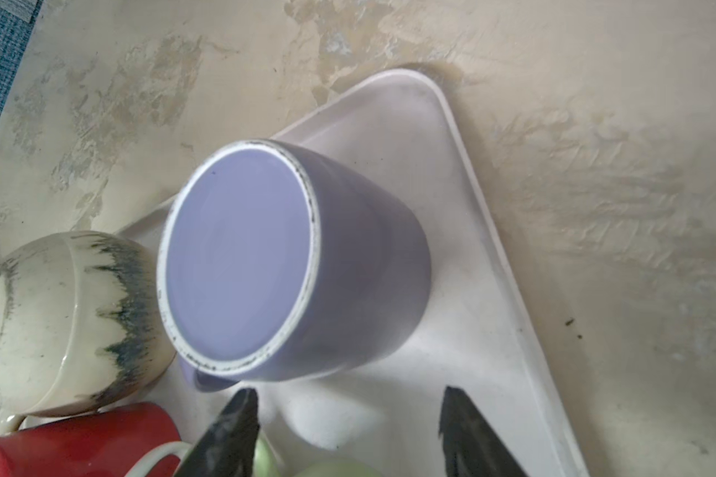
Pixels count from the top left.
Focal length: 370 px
1. Hey, if the robot just pushed the gripper straight forward, would it end up more than 0.05 meters off from the purple mug located at (295, 258)?
no
2. From the tray located at (364, 412), in which camera directions and by how much does the purple mug located at (295, 258) lie? Left/right, up/down, forward/back please.
left 0.024 meters, up 0.079 meters, back 0.067 meters
